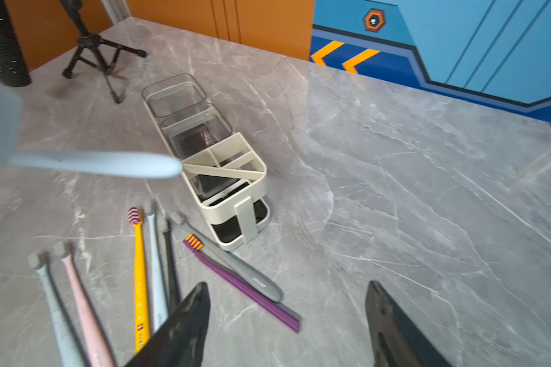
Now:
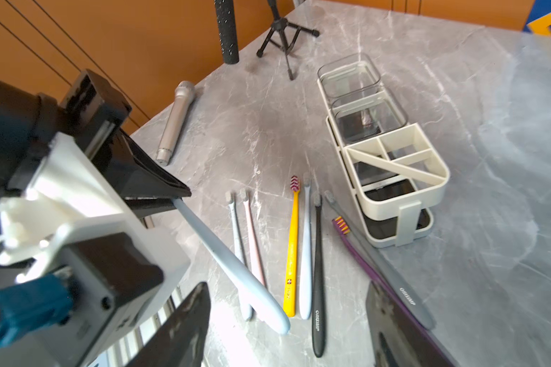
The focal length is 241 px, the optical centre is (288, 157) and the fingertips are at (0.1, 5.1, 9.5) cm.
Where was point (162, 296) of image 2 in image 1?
out of view
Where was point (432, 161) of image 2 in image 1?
[255, 160]
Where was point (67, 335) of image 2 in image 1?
out of view
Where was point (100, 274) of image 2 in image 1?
out of view
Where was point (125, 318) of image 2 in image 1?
out of view
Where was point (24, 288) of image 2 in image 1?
out of view
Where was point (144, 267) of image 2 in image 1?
out of view
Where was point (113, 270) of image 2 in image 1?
out of view
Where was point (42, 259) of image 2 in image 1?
out of view
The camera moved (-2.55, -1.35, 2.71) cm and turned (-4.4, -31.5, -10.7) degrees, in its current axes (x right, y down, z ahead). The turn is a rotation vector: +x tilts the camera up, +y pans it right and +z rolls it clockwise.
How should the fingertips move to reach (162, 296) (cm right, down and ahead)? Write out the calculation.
Same point in image 1: out of view, so can't triangulate
Estimated depth ≈ 11.0 cm
Right of the camera ≈ -5.8 cm
Down from the camera ≈ 5.9 cm
Offset = (right, down, depth) - fingertips = (-5.8, 5.9, 11.0) - (0.1, 5.1, 9.5) = (-5.9, 0.8, 1.5) cm
Is that point where the fingertips would close? no
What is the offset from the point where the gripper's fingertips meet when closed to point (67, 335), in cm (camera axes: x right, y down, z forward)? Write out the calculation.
Same point in image 1: out of view, so can't triangulate
Estimated depth ≈ 8.6 cm
Right of the camera ≈ -7.9 cm
Down from the camera ≈ 5.9 cm
Offset = (right, down, depth) - fingertips = (-7.9, 5.9, 8.6) - (0.1, 5.1, 9.5) = (-8.0, 0.8, -0.9) cm
Is that point where the fingertips would close? no
